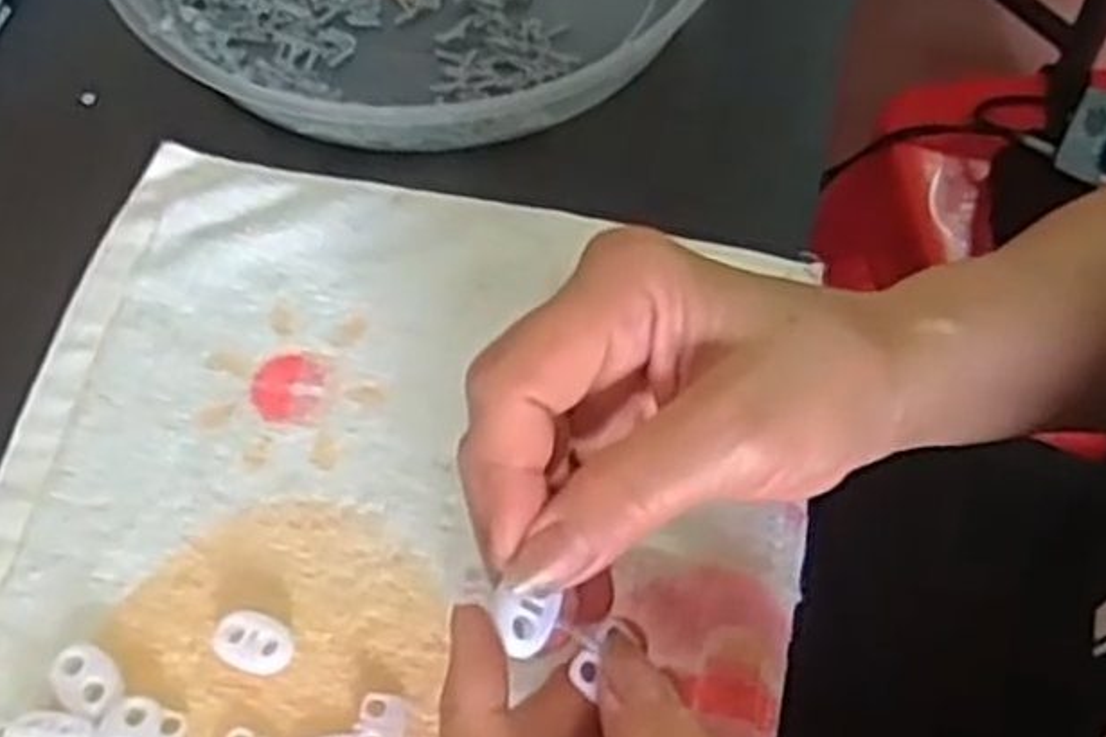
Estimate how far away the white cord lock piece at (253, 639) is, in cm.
33.9
